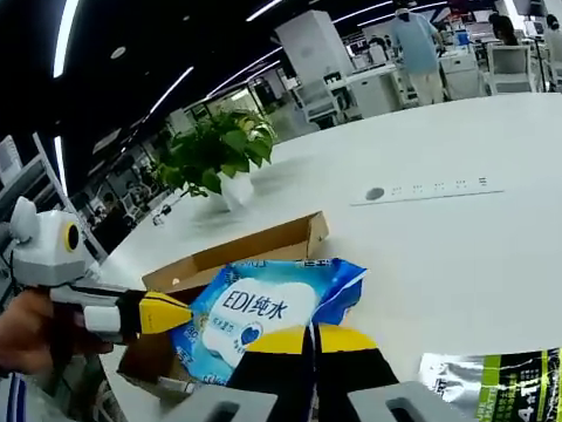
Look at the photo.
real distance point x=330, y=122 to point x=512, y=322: 349.3 centimetres.
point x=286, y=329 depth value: 10.2 centimetres.
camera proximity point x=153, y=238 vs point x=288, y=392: Point x=288, y=392.
